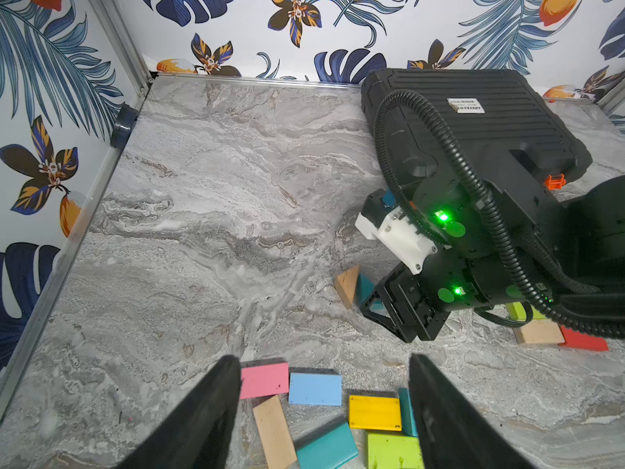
**distance from camera to the spot at x=617, y=51?**
The z-distance from the camera to the spot at x=617, y=51 is 23.3 in.

**Is the spot at x=275, y=278 less than 9.1 in out from the lens?**
No

**what is distance between the spot at x=190, y=236 and the spot at x=211, y=19**
The straight-line distance between the spot at x=190, y=236 and the spot at x=211, y=19 is 17.3 in.

**Need the farther of the spot at x=563, y=407 and the spot at x=434, y=400 from the camera.**
Between the spot at x=563, y=407 and the spot at x=434, y=400, the object deeper in the scene is the spot at x=563, y=407.

**Does the spot at x=211, y=19 appear closer to the camera than the spot at x=190, y=236 in this picture?**
No

**Estimate the camera's range to the spot at x=550, y=92.**
The distance from the camera to the spot at x=550, y=92 is 27.0 in.

